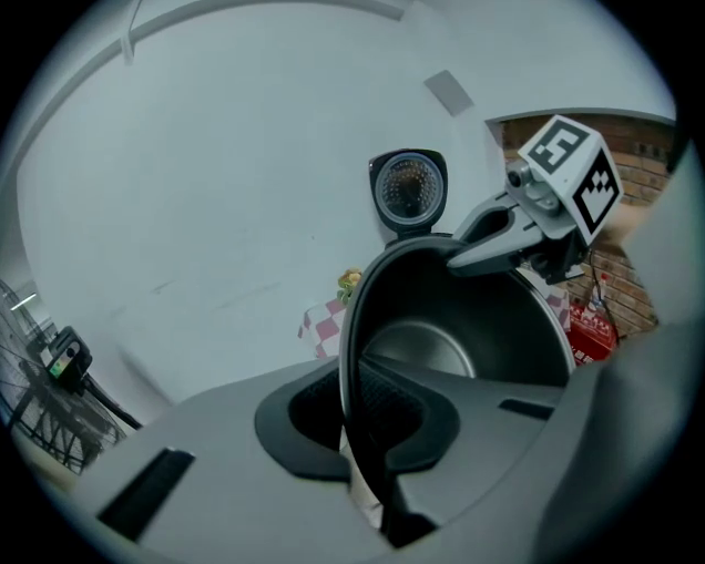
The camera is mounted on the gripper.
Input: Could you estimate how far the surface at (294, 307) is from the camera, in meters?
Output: Its depth is about 0.584 m.
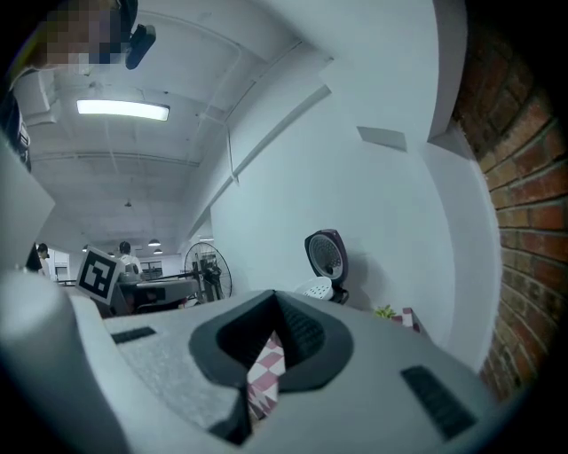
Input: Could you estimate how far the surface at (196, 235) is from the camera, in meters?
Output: Its depth is about 3.838 m.
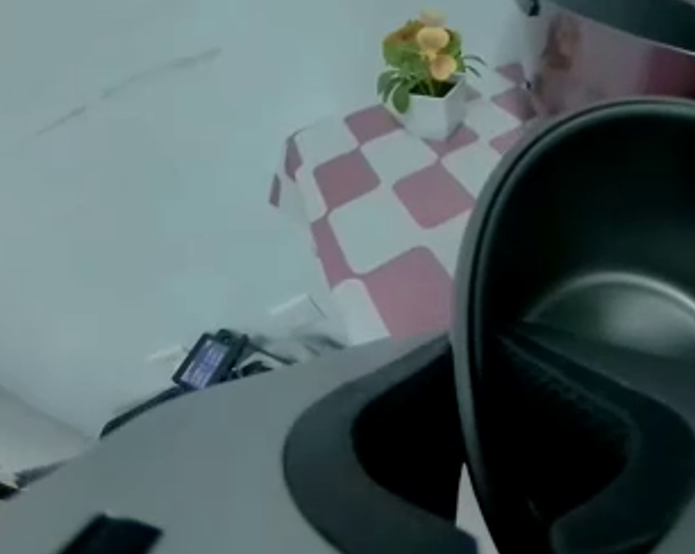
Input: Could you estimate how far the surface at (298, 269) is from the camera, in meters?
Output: Its depth is about 0.655 m.
